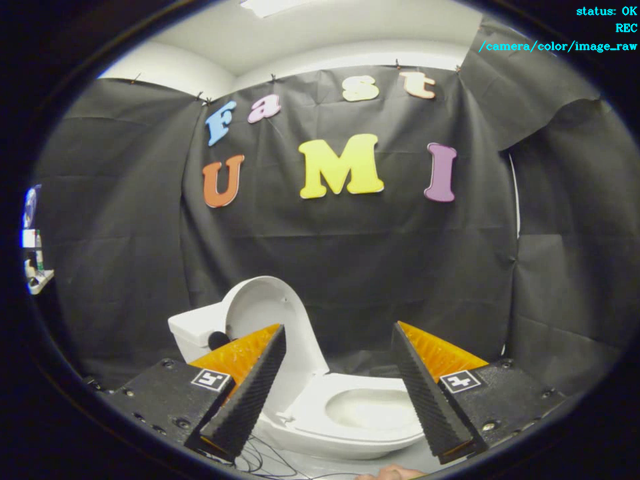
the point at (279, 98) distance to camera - 1032 millimeters
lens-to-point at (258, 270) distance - 1113 millimeters
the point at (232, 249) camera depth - 1153 millimeters
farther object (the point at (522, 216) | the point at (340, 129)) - The point at (340, 129)
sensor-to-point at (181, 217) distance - 1247 millimeters
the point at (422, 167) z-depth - 828 millimeters
